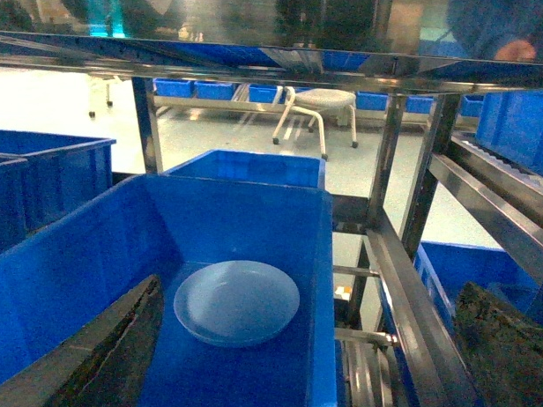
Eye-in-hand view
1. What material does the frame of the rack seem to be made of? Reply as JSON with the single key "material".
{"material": "metal"}
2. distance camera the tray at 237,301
54.6 cm
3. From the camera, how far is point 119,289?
55.1 cm
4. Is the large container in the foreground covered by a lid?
No, it's open.
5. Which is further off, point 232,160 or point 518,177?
point 232,160
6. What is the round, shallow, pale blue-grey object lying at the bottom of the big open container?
It looks like a shallow bowl or dish.
